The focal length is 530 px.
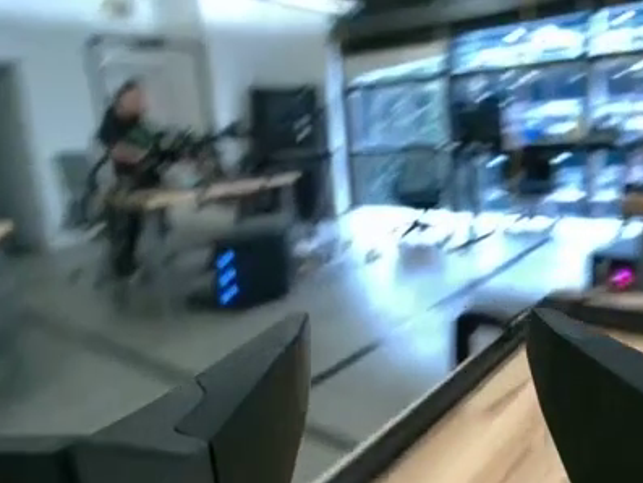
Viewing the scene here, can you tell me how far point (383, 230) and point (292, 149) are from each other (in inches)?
62.36

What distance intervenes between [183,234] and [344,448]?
2.158 m

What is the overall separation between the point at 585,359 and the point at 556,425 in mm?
18

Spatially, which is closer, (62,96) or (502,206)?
(502,206)

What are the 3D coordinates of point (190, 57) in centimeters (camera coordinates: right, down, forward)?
(-123.2, -174.4, 509.0)

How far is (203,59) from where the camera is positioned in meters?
4.987

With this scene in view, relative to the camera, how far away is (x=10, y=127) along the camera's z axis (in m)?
5.122

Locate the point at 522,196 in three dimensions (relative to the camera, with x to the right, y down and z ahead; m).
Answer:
(1.847, -0.410, 4.674)

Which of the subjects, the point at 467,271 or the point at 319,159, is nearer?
the point at 467,271

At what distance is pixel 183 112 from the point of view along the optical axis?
507.2 centimetres

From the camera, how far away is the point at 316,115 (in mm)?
4803

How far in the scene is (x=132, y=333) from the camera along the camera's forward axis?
3459mm

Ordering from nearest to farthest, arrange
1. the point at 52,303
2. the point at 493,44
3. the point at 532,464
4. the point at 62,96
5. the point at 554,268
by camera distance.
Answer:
the point at 532,464
the point at 554,268
the point at 52,303
the point at 493,44
the point at 62,96

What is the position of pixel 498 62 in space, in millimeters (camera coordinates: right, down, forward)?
(1601, -1622, 4615)

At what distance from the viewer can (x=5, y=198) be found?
5.210 metres

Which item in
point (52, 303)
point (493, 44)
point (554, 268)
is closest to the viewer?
point (554, 268)

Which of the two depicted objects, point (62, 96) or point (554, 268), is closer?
point (554, 268)

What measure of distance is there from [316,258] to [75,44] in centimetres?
304.6

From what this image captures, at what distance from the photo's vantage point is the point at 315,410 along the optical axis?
7.393 ft

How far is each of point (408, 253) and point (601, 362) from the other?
4812 mm

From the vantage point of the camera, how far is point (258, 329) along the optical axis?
329.4 centimetres

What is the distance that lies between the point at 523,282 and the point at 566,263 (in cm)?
61.5

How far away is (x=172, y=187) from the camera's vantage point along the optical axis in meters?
3.706
